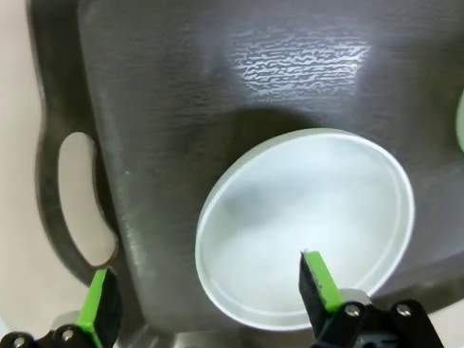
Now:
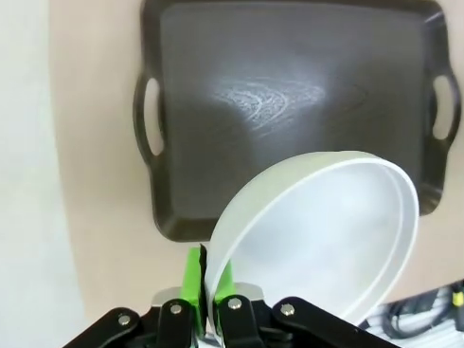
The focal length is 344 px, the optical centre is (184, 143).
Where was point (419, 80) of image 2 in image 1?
out of view
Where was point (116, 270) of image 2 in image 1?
out of view
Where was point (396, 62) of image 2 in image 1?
out of view
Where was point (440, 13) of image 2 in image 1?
out of view
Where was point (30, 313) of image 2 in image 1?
out of view
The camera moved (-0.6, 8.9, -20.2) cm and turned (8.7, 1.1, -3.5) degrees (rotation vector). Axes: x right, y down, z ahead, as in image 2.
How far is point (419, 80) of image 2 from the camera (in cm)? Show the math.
Same point in image 1: out of view, so can't triangulate
Estimated depth ≈ 42.2 cm
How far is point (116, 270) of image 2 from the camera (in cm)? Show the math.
Same point in image 1: out of view, so can't triangulate
Estimated depth ≈ 42.1 cm
